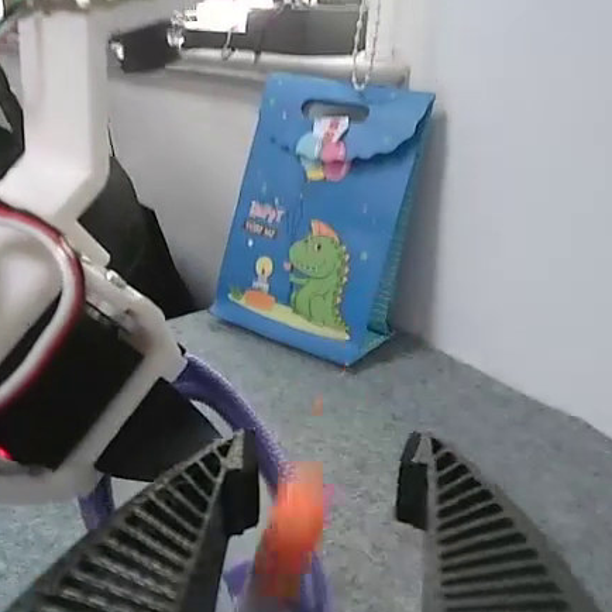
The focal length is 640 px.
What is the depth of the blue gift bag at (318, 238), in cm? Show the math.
Physical size ≈ 24.1 cm
Edges: (294, 347), (353, 87)
Size in the image = √((353 − 294)² + (347 − 87)²) = 267 px
Distance = focal length × physical size / size in the image = 640 × 24.1 / 267 = 57.8 cm
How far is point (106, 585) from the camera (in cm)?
9.1
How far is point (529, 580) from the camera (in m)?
0.086
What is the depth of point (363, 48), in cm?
59.0
